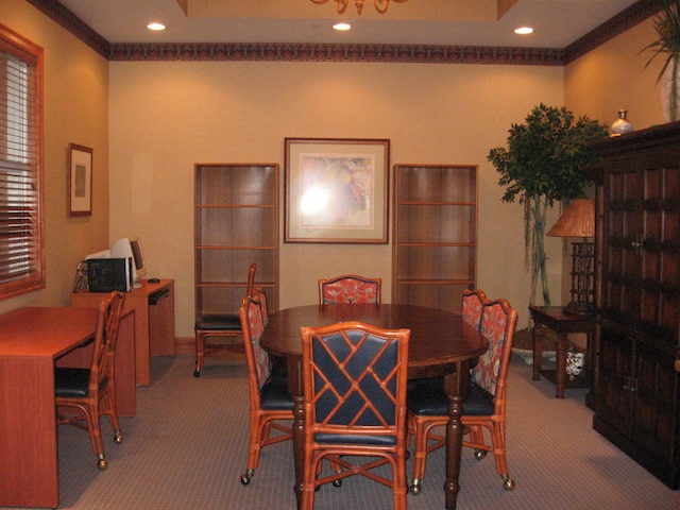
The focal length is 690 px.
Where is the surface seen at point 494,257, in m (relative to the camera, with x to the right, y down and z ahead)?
(1.51, 0.03, 6.71)

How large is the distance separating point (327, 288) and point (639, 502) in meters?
2.45

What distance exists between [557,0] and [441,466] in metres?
3.46

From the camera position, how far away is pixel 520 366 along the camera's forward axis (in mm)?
6113

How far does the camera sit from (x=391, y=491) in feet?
11.6

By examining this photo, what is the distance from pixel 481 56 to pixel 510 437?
12.4 feet

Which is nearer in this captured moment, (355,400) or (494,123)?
(355,400)

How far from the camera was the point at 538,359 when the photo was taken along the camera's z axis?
18.2 feet

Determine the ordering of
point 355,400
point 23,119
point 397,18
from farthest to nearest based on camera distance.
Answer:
point 397,18, point 23,119, point 355,400

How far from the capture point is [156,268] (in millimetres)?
6574

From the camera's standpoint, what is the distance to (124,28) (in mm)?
5891

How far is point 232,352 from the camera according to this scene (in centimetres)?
590

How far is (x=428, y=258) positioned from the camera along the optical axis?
662 centimetres

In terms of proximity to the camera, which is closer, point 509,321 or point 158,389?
point 509,321

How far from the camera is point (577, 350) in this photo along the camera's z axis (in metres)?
5.80

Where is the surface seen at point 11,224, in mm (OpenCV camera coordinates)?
(-2128, -196, 4445)

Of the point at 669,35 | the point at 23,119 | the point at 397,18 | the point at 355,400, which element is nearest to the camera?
the point at 355,400

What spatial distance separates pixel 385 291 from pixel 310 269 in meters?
0.75

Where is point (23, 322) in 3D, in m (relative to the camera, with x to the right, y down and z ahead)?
(-1.87, 0.40, 4.05)

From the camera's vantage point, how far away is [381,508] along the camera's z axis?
10.9 ft

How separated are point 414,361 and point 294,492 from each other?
90cm

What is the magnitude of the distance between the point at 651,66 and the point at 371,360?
3.53 m

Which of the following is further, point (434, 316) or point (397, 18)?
point (397, 18)
